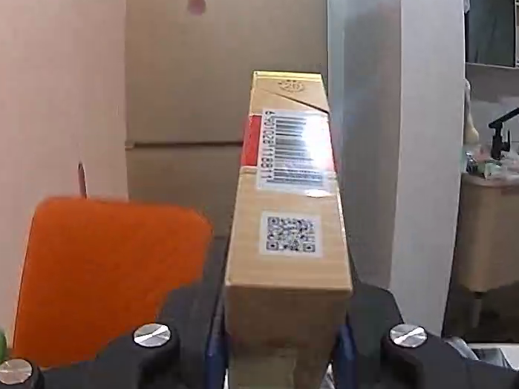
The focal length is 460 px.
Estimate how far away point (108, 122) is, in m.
1.53
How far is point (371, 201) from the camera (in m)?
1.49
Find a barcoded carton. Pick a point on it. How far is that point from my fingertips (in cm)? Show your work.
Where the fingertips would meet: pixel (270, 250), depth: about 13.1 cm
Barcoded carton: pixel (287, 277), depth: about 7.4 cm
Forward = object depth - fingertip depth = 7.4 - 13.1 = -5.7 cm
Right of the fingertips: about 0.3 cm
Down from the fingertips: about -1.0 cm
Straight-line distance = sqrt(forward^2 + right^2 + down^2) = sqrt((-5.7)^2 + 0.3^2 + (-1.0)^2) = 5.8 cm
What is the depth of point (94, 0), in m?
1.48
